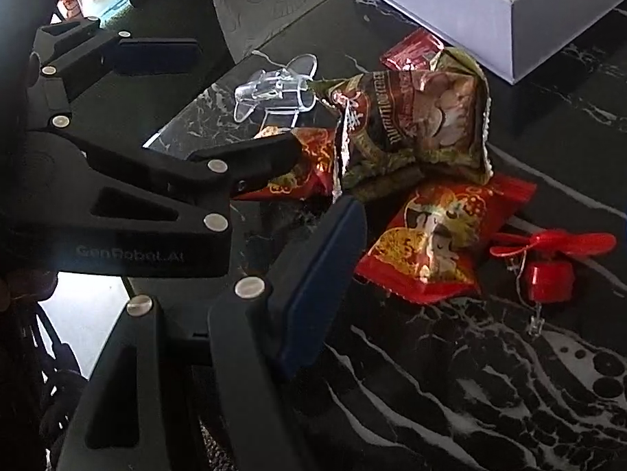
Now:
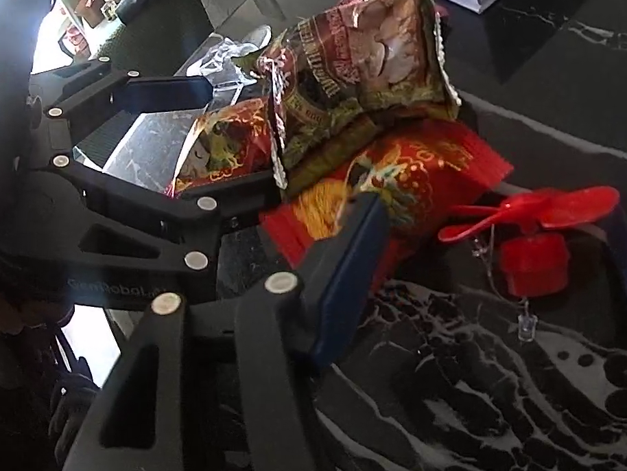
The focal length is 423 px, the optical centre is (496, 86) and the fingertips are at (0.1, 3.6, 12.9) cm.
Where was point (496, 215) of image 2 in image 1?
[531, 244]
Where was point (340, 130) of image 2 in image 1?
[394, 170]
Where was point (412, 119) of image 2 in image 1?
[451, 176]
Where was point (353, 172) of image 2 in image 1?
[409, 215]
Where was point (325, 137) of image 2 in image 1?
[380, 173]
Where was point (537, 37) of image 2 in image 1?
[556, 111]
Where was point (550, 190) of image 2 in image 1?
[562, 230]
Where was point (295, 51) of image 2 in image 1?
[369, 97]
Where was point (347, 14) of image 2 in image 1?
[416, 78]
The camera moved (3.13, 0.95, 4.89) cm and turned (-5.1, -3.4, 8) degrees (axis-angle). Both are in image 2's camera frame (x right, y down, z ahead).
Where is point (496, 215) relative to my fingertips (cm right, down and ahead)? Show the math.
Same point in image 1: (531, 244)
Lens distortion: small
Without the rotation = (531, 244) rotated by (5.1, 3.4, -8) degrees = (574, 196)
Parallax in x = 574 − 496 = 78 px
Pixels from centre = 574 − 496 = 78 px
Depth = (focal length × move right − pixels from centre × move ahead) / parallax = (423 × 3.13 − 78 × 4.89) / 78 = (1323.99 − 381.42) / 78 = 942.57 / 78 = 12.1 cm
Right of the camera = (x − centre x) × depth / focal length = (496 − 496) × 12.1 / 423 = 0.0 cm
Down from the camera = (y − centre y) × depth / focal length = (215 − 86) × 12.1 / 423 = 3.7 cm
From the fingertips = (right, down, depth) − fingertips = (0.0, 3.7, 12.1) − (0.1, 3.6, 12.9) = (-0.1, 0.1, -0.8) cm
If I closed now, would that point be between the fingertips? yes
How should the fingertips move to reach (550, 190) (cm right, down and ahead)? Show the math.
Same point in image 1: (562, 230)
Lens distortion: too large to triangulate
Estimated depth ≈ 14.2 cm
Right of the camera = (x − centre x) × depth / focal length = (550 − 496) × 14.2 / 423 = 1.8 cm
Down from the camera = (y − centre y) × depth / focal length = (190 − 86) × 14.2 / 423 = 3.5 cm
From the fingertips = (right, down, depth) − fingertips = (1.8, 3.5, 14.2) − (0.1, 3.6, 12.9) = (1.7, -0.1, 1.3) cm
If I closed now, would that point be between the fingertips? maybe
